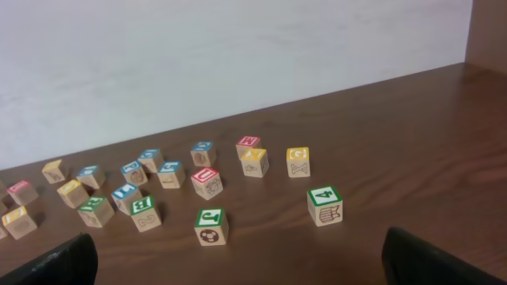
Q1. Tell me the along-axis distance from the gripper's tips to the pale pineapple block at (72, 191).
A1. The gripper's remaining advance to be level with the pale pineapple block at (72, 191) is 11.6 inches.

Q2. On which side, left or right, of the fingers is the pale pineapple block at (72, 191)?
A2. In the photo, the pale pineapple block at (72, 191) is found to the left of the gripper.

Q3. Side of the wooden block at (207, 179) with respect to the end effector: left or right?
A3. Measured against the claw, the wooden block at (207, 179) lies left.

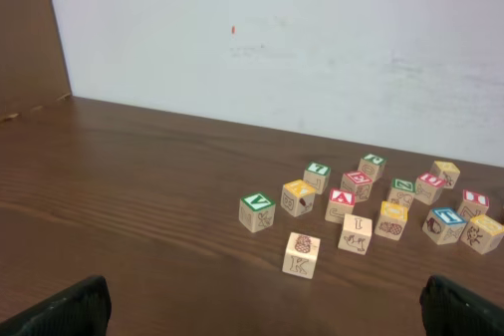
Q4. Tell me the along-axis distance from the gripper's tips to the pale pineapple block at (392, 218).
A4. The gripper's remaining advance to be level with the pale pineapple block at (392, 218) is 9.4 inches.

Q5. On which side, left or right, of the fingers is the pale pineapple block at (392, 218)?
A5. In the photo, the pale pineapple block at (392, 218) is found to the right of the gripper.

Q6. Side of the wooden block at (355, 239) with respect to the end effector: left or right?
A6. Measured against the claw, the wooden block at (355, 239) lies right.

